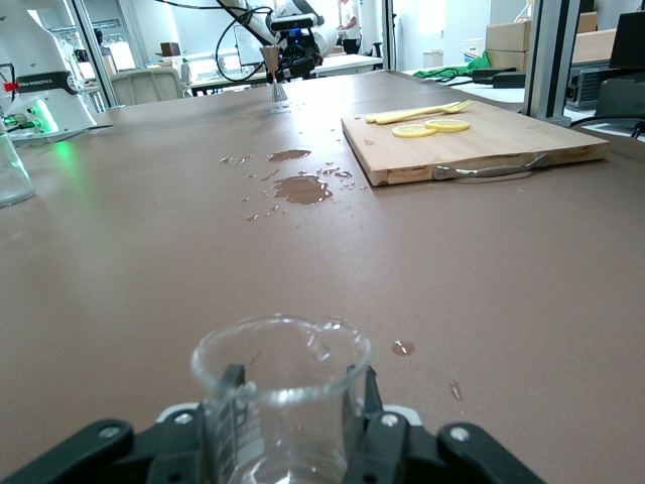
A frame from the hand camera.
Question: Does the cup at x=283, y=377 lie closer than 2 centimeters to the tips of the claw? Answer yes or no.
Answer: Yes

